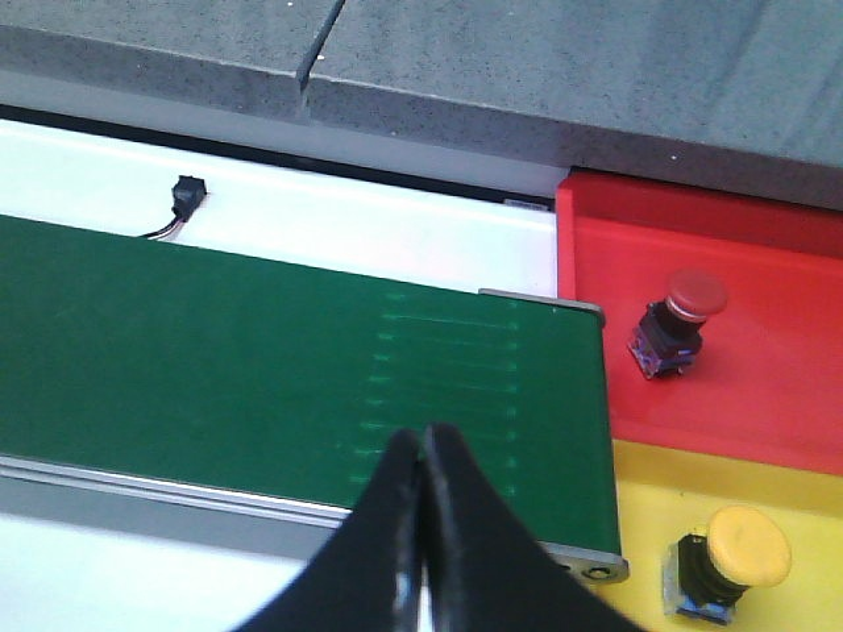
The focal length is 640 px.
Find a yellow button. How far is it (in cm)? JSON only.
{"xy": [747, 547], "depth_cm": 29.2}
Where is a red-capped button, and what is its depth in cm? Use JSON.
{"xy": [698, 295], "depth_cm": 39.1}
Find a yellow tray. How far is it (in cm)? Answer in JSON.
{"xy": [672, 490], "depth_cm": 38.3}
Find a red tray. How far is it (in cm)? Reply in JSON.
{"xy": [759, 398], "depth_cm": 43.5}
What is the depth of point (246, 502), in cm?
29.4
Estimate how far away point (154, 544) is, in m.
0.341
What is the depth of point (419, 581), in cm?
8.3
